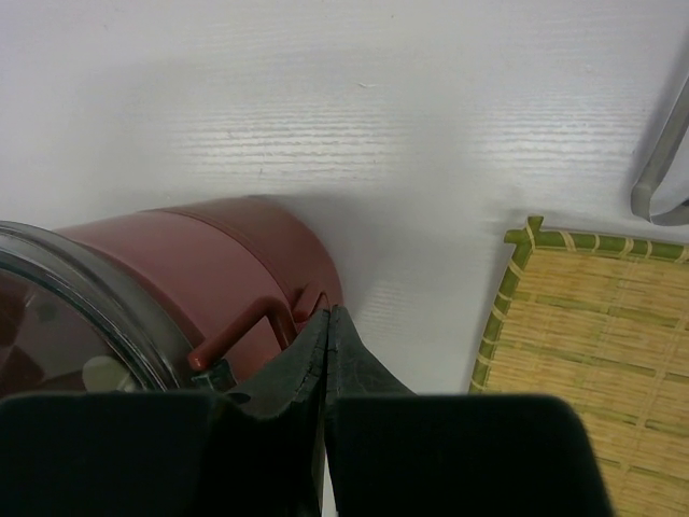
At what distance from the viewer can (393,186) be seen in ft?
0.873

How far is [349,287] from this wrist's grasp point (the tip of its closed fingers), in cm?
14.2

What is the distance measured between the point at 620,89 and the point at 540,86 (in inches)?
1.57

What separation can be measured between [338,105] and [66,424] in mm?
254

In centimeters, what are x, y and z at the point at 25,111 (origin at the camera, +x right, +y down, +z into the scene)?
(-24.3, -11.3, 31.7)

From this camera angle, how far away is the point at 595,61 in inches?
8.79

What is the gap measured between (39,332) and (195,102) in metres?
0.185

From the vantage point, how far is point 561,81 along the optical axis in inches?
9.03

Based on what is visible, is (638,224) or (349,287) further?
(349,287)

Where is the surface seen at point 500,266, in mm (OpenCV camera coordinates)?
(95, 3, 263)

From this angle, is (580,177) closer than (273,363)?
No

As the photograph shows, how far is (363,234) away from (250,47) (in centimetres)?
13.7

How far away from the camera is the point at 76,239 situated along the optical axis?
148 mm

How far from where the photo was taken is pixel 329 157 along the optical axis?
0.271 meters

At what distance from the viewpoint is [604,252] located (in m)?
0.236

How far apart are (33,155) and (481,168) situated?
33.2 centimetres

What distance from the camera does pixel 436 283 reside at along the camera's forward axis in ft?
0.903

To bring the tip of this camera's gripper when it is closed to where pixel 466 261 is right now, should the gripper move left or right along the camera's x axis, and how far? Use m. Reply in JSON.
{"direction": "right", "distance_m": 0.080}

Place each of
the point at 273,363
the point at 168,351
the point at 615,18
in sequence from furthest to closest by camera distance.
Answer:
the point at 615,18 > the point at 168,351 > the point at 273,363

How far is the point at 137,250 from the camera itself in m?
0.153

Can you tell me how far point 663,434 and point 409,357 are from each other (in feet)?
0.530

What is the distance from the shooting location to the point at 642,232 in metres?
0.238

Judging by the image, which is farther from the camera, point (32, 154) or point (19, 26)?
point (32, 154)

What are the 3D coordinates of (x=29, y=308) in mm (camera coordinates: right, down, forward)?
(-115, 17, 153)

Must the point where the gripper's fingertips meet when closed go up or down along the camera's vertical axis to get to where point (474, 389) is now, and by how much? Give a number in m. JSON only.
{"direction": "down", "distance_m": 0.064}

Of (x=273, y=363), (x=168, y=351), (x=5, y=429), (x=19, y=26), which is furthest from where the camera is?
(x=19, y=26)

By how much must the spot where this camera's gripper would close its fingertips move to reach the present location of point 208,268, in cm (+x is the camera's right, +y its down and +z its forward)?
(-5.0, -1.6, 1.9)
